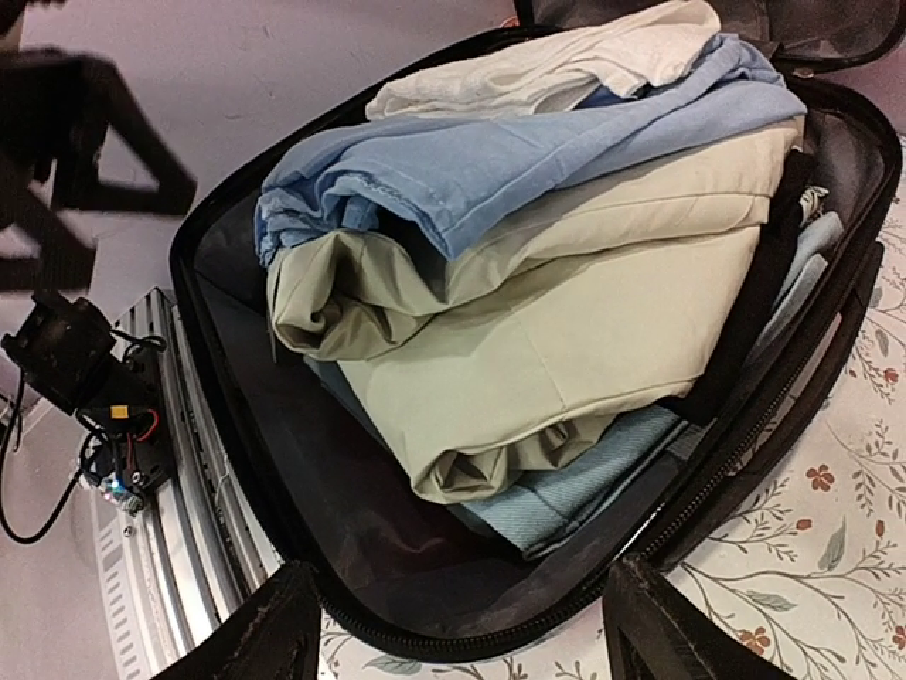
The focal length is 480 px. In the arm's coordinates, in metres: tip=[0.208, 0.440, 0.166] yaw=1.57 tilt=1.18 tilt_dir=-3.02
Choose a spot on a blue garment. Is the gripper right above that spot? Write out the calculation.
Blue garment: at (455, 176)
Spot straight below the gripper: (511, 614)
Error right in the picture ≈ 0.009 m, ignoring height (the point only appears left of the landing spot because of the viewpoint)
Error up in the picture ≈ 0.114 m
Picture right, in the arm's axes = (cos(yaw), sin(yaw)) = (cos(1.57), sin(1.57)) = (0.001, 1.000)
Picture up, in the arm's axes = (-sin(yaw), cos(yaw)) = (-1.000, 0.001)
Move = error right · picture right + error up · picture up = 0.009 · (0.001, 1.000) + 0.114 · (-1.000, 0.001) = (-0.114, 0.009) m
Target = tip + move = (0.208, 0.440) + (-0.114, 0.009) = (0.094, 0.449) m
Distance to move = √((-0.114)² + 0.009²) = 0.114 m
Lined up (within 0.02 m)? 0.114 ≥ 0.02, so no
